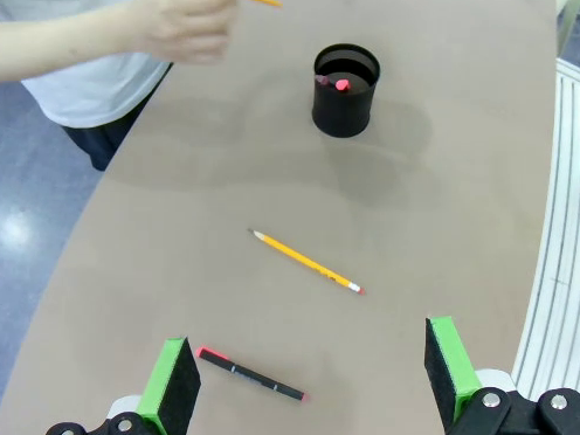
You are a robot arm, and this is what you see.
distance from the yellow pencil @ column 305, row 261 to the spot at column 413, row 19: 46.3 cm.
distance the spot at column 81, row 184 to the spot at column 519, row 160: 160.7 cm.
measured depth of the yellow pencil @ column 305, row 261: 50.9 cm.
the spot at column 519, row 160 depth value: 55.4 cm.
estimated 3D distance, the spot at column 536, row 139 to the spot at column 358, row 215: 31.4 cm.
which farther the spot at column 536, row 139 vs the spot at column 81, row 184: The spot at column 81, row 184.
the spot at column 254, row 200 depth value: 54.4 cm.
